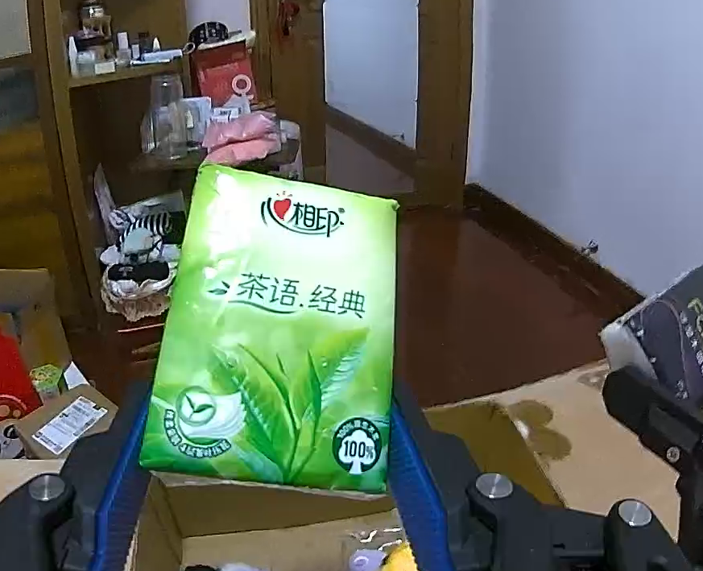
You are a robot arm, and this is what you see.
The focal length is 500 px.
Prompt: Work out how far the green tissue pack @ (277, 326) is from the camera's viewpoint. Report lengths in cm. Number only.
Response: 10.2

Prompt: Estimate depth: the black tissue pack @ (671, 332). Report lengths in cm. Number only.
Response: 14.3

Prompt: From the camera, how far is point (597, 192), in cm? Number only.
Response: 151.1

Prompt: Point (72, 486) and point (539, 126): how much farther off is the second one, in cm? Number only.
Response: 165.6

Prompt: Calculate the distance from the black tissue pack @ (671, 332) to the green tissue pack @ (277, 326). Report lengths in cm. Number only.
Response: 13.2

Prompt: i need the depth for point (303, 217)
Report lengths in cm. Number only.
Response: 11.2

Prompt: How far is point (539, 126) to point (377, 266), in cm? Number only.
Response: 186.1

